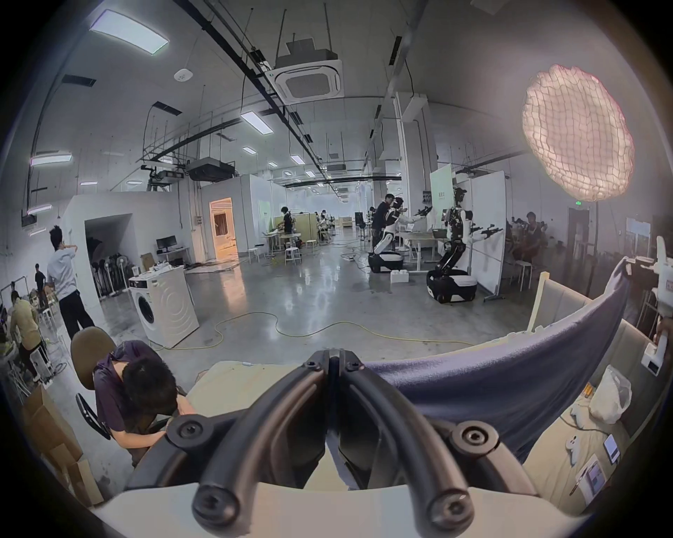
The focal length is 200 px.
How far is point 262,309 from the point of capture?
105.95 inches

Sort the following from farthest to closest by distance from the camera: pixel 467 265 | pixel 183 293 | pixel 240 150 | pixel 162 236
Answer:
1. pixel 240 150
2. pixel 162 236
3. pixel 467 265
4. pixel 183 293

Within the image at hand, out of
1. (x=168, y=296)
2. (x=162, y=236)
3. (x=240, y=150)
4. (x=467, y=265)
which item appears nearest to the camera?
(x=168, y=296)

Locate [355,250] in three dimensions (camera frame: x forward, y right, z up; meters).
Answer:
(5.859, 0.554, 0.567)

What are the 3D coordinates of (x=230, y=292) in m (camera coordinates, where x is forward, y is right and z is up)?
(3.431, -2.022, -0.432)

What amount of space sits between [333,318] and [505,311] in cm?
222.5

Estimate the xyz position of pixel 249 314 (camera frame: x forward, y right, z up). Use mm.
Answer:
(2557, -1214, -619)

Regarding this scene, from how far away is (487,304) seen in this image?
215.4 centimetres

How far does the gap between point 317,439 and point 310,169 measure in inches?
294.16

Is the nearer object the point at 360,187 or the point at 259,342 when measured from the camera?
the point at 259,342

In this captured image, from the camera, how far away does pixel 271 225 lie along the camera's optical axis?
6623 mm

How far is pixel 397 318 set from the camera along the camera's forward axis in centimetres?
220.5

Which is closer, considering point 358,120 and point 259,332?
point 259,332

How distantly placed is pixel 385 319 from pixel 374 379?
2.263 m

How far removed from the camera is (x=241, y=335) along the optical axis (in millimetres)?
2018

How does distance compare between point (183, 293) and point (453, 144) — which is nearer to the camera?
point (183, 293)

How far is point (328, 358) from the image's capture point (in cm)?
9.7

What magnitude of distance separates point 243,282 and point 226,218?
141.94 inches

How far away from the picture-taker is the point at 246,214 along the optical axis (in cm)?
601.9

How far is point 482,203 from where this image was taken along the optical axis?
242.9cm

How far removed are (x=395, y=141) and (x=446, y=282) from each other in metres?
5.559

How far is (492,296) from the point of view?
222.0 cm

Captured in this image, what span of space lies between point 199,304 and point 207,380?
2.751m
